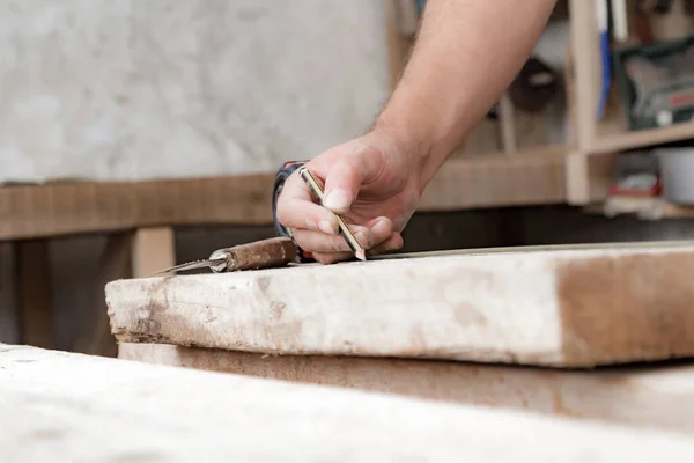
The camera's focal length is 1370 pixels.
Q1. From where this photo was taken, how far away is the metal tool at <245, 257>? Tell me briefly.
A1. It's roughly 160 cm from the lens.

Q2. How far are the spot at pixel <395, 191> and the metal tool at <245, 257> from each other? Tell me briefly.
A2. It comes to 30 cm.

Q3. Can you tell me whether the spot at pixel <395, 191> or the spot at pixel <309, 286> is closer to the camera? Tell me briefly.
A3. The spot at pixel <309, 286>.

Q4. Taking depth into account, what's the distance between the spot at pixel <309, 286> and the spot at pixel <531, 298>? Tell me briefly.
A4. About 24 cm.

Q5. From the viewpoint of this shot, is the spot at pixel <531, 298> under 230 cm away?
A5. yes

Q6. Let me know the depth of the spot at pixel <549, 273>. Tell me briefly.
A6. Depth: 123 cm.

